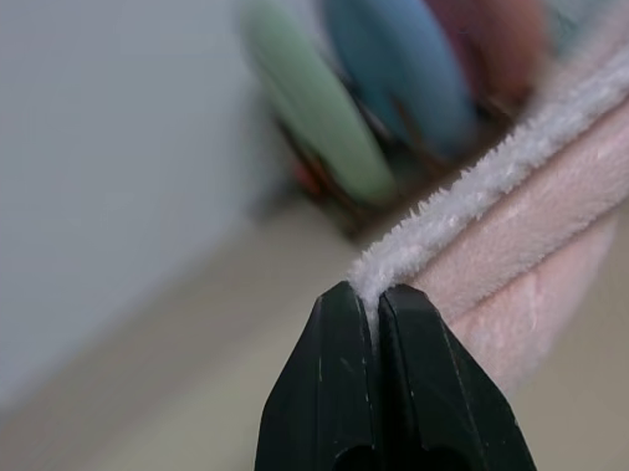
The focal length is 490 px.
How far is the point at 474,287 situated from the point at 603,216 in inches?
1.27

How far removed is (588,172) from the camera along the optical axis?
0.100 meters

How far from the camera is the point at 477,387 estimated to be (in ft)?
0.219

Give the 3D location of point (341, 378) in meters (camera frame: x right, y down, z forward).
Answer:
(0.004, 0.020, 0.067)

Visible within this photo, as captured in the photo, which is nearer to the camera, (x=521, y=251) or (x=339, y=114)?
(x=521, y=251)

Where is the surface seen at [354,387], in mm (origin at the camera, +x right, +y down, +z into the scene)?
(5, 20, 65)

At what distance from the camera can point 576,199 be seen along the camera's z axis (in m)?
0.100

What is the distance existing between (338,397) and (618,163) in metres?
0.078

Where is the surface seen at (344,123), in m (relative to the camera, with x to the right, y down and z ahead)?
(0.021, -0.078, 0.348)

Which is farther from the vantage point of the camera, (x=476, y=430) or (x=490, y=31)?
(x=490, y=31)

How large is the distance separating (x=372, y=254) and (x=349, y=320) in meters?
0.018

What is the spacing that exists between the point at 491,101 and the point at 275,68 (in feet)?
0.617

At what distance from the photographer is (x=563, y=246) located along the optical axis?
104 mm

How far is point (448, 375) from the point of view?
0.067 meters

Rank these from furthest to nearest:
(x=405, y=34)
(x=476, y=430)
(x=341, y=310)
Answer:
(x=405, y=34) > (x=341, y=310) > (x=476, y=430)

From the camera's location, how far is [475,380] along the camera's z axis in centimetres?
6.8

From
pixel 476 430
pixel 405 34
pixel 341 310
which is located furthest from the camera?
pixel 405 34

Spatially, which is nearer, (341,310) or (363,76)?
(341,310)

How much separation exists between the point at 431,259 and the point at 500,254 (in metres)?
0.016

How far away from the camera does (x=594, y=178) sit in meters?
0.100

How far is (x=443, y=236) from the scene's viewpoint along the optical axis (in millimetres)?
94

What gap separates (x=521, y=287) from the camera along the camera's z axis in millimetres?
105

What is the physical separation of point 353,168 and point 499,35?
0.480 feet
